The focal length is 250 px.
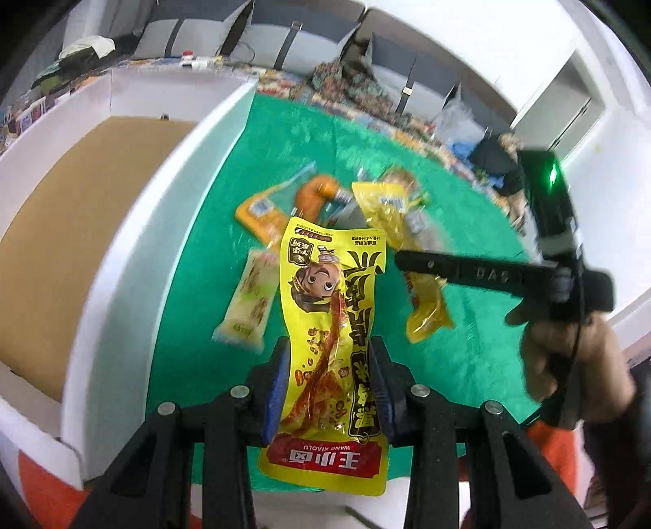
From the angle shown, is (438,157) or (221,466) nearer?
(221,466)

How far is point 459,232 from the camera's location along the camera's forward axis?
0.458 meters

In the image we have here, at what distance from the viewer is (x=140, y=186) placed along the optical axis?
230mm

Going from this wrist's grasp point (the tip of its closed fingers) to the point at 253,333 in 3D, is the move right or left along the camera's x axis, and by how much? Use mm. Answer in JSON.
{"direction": "left", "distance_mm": 63}

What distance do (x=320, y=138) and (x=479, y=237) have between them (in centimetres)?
40.8

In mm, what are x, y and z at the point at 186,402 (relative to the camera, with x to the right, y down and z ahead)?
(-106, 92, 150)

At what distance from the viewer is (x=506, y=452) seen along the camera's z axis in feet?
0.153

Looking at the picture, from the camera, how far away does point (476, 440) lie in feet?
0.193

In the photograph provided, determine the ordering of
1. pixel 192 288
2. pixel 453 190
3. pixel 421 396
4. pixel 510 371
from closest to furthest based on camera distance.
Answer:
pixel 421 396
pixel 192 288
pixel 510 371
pixel 453 190

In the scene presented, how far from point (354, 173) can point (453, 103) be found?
1273 millimetres

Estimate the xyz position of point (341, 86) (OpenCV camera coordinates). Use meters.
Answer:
(0.060, -0.878, 0.894)

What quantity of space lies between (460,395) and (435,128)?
4.472 ft

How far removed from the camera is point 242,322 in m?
0.202

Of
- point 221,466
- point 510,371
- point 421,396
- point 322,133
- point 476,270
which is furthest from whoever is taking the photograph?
point 322,133

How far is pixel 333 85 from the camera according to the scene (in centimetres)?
87.8

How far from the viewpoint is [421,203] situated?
44.0 centimetres

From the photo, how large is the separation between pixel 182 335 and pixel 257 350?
64 mm

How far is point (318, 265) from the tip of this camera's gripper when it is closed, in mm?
43

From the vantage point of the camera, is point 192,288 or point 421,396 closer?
point 421,396

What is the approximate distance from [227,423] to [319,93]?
1125 mm

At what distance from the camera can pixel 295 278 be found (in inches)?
5.25

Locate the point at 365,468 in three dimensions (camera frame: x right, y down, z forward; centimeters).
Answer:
(1.6, 8.4, 8.8)

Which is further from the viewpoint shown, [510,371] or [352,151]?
[352,151]

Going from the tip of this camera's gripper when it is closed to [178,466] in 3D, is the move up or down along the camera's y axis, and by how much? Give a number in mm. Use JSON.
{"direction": "down", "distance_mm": 19}

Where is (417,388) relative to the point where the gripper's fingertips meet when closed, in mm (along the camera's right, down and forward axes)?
(31, 4, -51)

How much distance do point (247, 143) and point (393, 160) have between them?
1.092 feet

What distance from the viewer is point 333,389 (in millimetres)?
112
